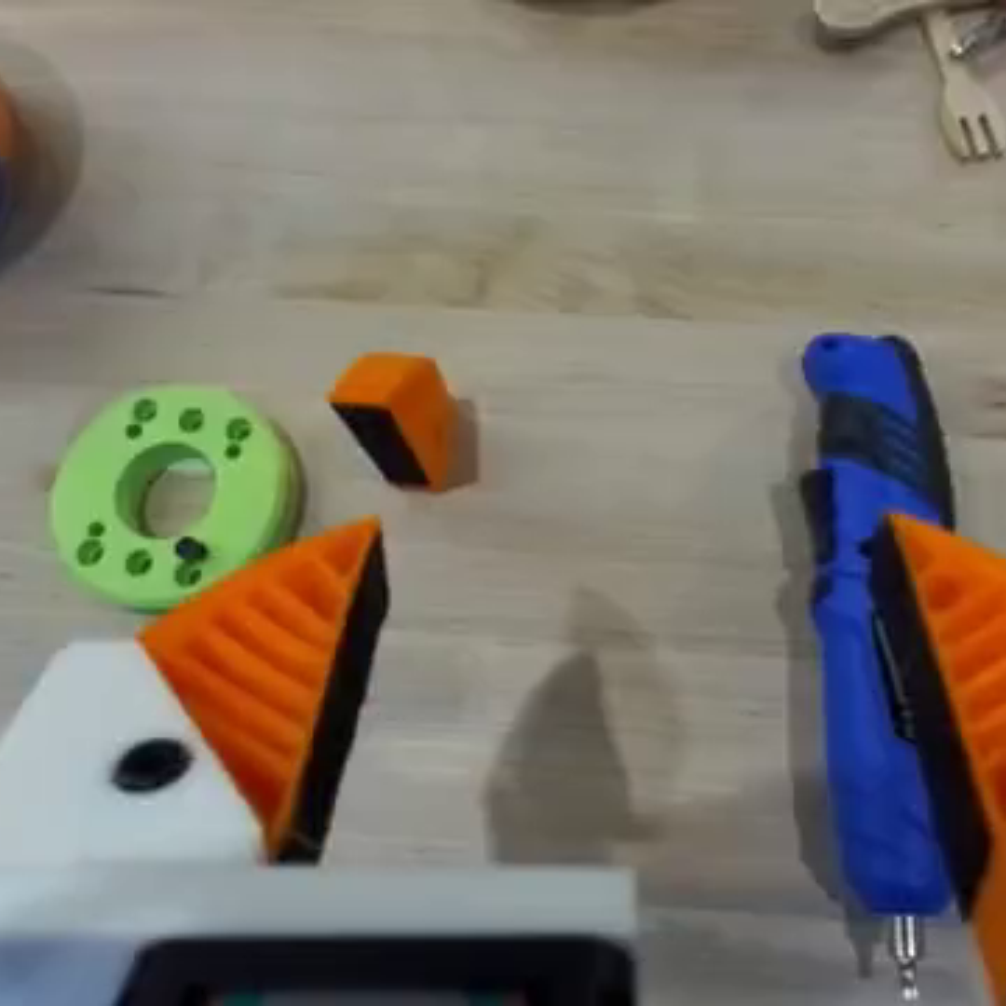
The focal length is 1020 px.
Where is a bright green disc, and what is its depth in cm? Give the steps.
Position in the image: (177, 423)
Opposite edges: (59, 555), (273, 427)
Size in the image = √((273 - 59)² + (555 - 427)²) = 249 px
Actual size ≈ 8.9 cm
Distance = focal length · actual size / size in the image = 1020 · 8.9 / 249 = 36.5 cm
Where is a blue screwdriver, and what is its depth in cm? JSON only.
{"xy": [878, 476], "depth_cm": 35.9}
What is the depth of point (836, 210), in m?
0.44
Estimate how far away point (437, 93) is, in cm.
46.0
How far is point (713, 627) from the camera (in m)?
0.38
